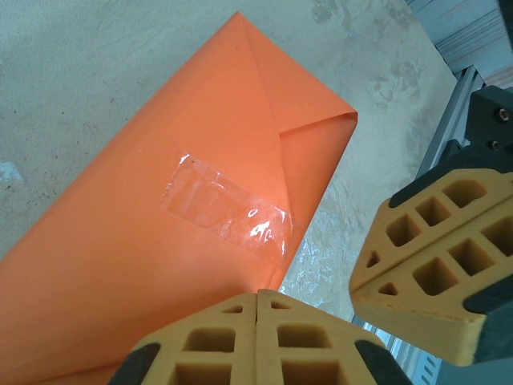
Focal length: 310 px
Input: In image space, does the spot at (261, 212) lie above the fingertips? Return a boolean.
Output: True
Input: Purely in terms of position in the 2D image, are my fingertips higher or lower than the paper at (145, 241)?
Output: Lower
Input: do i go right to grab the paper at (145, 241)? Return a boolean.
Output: False
